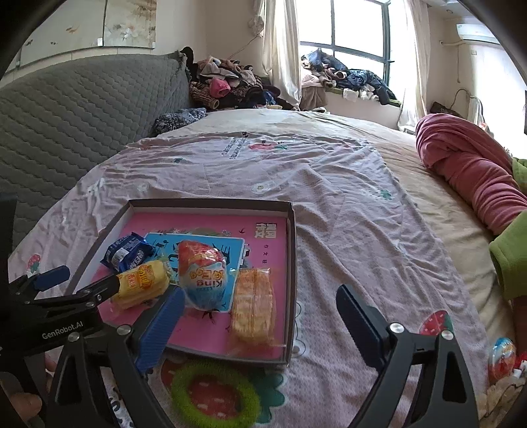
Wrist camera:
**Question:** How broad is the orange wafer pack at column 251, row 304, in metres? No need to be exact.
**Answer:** approximately 0.04 metres

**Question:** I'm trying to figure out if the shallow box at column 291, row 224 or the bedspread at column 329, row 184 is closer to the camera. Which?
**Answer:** the shallow box

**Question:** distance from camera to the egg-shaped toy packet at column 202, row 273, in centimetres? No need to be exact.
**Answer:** approximately 19 centimetres

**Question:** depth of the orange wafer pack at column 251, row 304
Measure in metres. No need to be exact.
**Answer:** approximately 0.18 metres

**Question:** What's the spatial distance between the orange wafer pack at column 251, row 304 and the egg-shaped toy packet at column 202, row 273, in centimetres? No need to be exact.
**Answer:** approximately 6 centimetres

